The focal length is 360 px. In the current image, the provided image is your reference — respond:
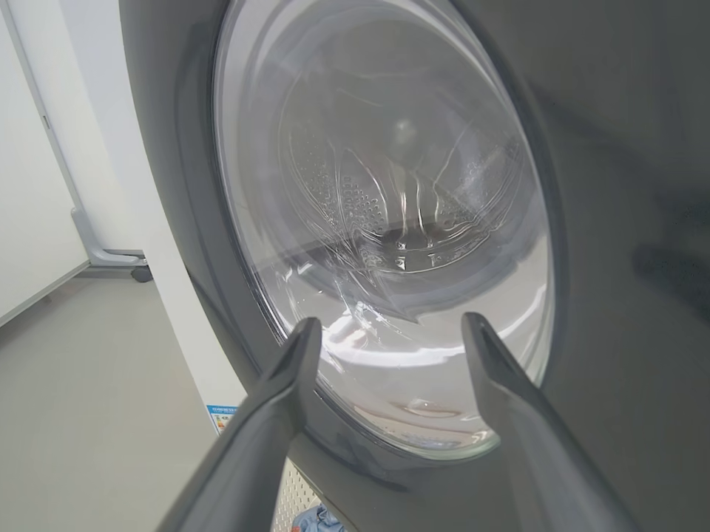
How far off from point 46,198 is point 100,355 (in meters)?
0.43

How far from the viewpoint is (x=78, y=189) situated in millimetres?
1003

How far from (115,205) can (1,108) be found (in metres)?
0.30

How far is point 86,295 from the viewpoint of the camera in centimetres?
105.5

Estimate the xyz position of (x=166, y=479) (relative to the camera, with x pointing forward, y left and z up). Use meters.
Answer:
(0.579, 0.305, -0.345)

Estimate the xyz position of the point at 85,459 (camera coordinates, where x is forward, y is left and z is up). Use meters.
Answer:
(0.611, 0.456, -0.328)

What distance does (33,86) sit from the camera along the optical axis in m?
0.88

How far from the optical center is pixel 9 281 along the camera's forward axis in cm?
85.4

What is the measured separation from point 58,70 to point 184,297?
0.80m

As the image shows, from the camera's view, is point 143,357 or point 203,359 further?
point 143,357

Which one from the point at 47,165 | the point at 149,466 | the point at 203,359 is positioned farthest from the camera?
the point at 47,165

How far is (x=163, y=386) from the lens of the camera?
0.75 m

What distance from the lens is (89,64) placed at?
33.6cm

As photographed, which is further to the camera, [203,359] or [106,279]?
[106,279]

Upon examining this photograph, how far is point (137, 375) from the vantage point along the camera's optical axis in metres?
0.78

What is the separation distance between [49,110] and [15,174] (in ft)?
0.59

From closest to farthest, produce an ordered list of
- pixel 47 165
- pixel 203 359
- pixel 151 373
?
pixel 203 359 < pixel 151 373 < pixel 47 165

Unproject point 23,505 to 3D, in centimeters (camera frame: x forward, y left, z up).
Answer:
(54.3, 51.2, -36.9)

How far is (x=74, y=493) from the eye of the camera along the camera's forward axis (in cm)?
56.1

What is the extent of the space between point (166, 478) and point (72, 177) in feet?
2.72

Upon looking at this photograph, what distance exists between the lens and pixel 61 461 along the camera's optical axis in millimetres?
610

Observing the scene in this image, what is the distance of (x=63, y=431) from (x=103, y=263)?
21.55 inches

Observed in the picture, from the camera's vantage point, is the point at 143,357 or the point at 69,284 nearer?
the point at 143,357
